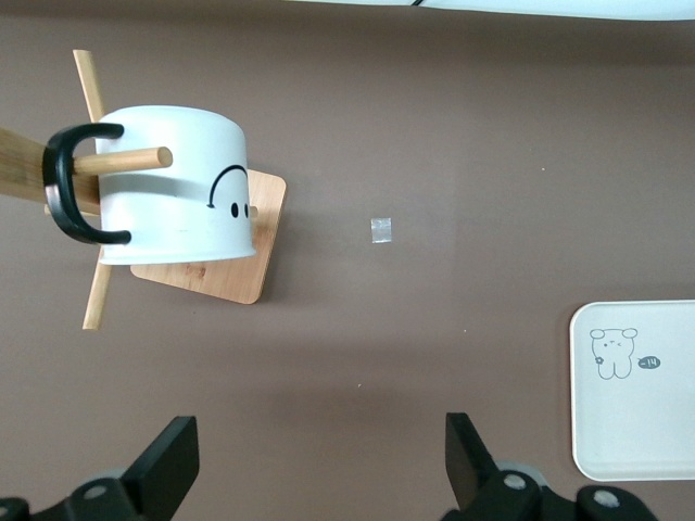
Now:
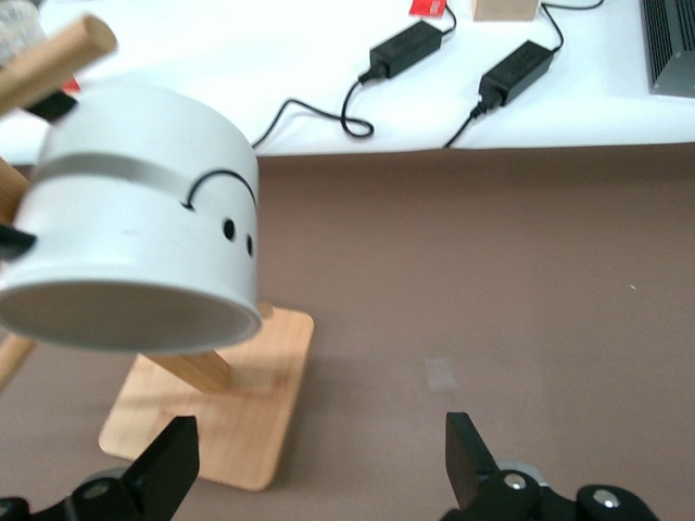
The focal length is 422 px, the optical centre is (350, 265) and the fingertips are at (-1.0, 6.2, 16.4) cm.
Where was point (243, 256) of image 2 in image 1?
[244, 222]
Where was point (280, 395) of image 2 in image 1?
[262, 242]
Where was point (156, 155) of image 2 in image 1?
[188, 174]
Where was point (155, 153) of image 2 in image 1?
[186, 172]
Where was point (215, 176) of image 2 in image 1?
[223, 175]
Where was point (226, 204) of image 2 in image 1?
[231, 192]
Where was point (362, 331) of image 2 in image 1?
[324, 192]
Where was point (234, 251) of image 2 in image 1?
[239, 224]
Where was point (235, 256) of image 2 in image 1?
[240, 227]
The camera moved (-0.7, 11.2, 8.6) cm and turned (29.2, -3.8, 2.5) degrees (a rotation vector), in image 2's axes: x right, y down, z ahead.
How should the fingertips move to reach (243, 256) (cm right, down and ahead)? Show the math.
In image 1: (244, 222)
Lens distortion: small
With the camera's turn undone = (244, 222) rotated by (-29.2, 3.8, -2.5) degrees = (269, 451)
Disparity in y = 451 - 256 = 195 px
Pixels from centre = 451 - 265 = 186 px
Depth = (focal length * move down - pixels from centre * move ahead) / disparity = (422 * 11.2 - 186 * 8.6) / 195 = (4726.4 - 1599.6) / 195 = 3126.8 / 195 = 16.0 cm
Right of the camera = (x - centre x) * depth / focal length = (243 - 350) * 16.0 / 422 = -4.1 cm
Down from the camera = (y - centre y) * depth / focal length = (256 - 265) * 16.0 / 422 = -0.3 cm
From the fingertips = (right, down, depth) - fingertips = (-4.1, -0.3, 16.0) - (-1.0, 6.2, 16.4) = (-3.1, -6.5, -0.4) cm
Would closing now pinch that exact spot? no
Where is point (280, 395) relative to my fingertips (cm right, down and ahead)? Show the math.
In image 1: (262, 242)
Lens distortion: small
With the camera's turn undone = (262, 242) rotated by (-29.2, 3.8, -2.5) degrees = (287, 474)
Disparity in y = 474 - 395 = 79 px
Pixels from centre = 474 - 265 = 209 px
Depth = (focal length * move down - pixels from centre * move ahead) / disparity = (422 * 11.2 - 209 * 8.6) / 79 = (4726.4 - 1797.4) / 79 = 2929 / 79 = 37.1 cm
Right of the camera = (x - centre x) * depth / focal length = (280 - 350) * 37.1 / 422 = -6.2 cm
Down from the camera = (y - centre y) * depth / focal length = (395 - 265) * 37.1 / 422 = 11.4 cm
From the fingertips = (right, down, depth) - fingertips = (-6.2, 11.4, 37.1) - (-1.0, 6.2, 16.4) = (-5.2, 5.2, 20.7) cm
Would closing now pinch that exact spot? no
